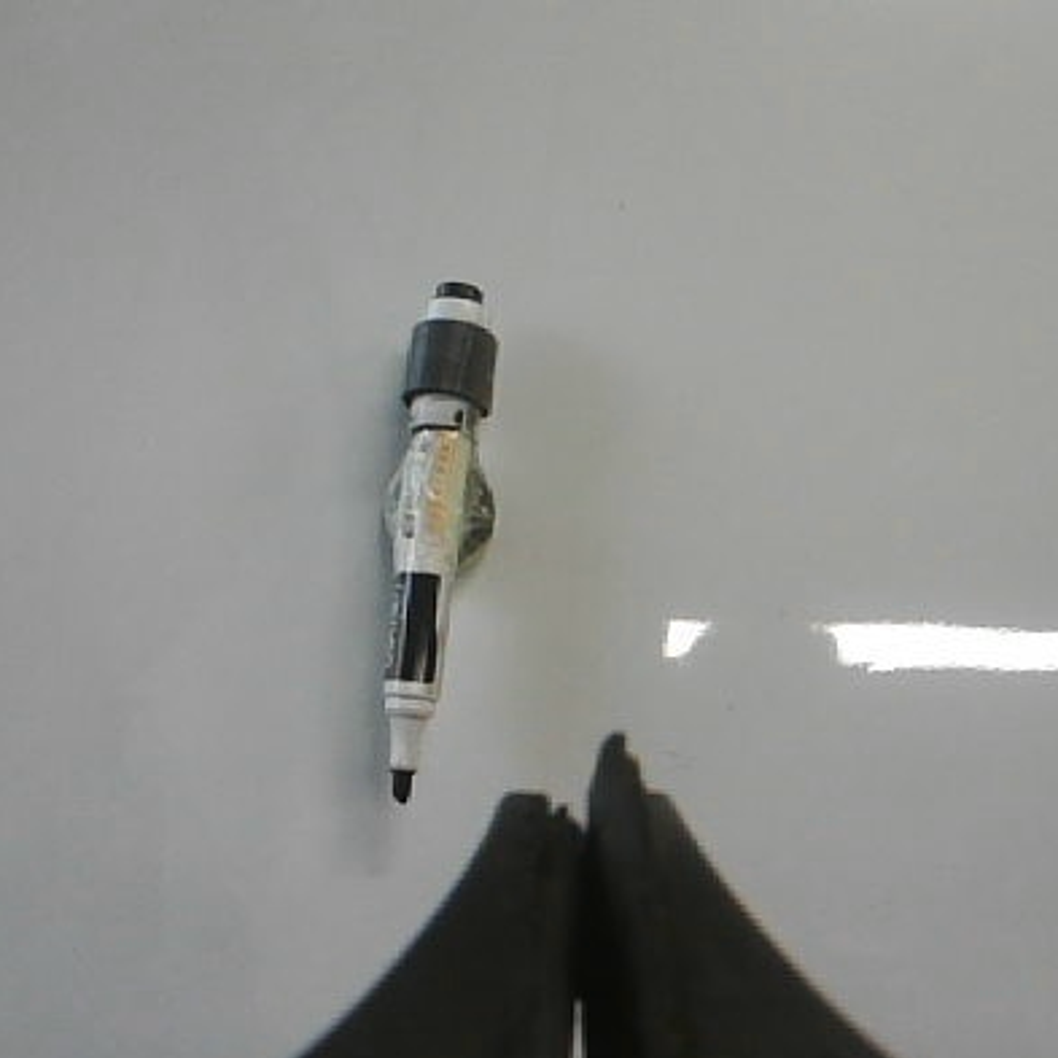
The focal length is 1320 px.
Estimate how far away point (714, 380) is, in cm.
37.8
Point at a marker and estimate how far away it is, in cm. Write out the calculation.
Position in the image: (434, 539)
Opposite edges: (437, 704), (443, 284)
Apparent size = √((443 − 437)² + (704 − 284)²) = 420 px
Physical size ≈ 11.3 cm
Distance from the camera = focal length × physical size ÷ apparent size = 1320 × 11.3 ÷ 420 = 35.5 cm
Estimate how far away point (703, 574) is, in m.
0.369
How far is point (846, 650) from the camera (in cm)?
36.6
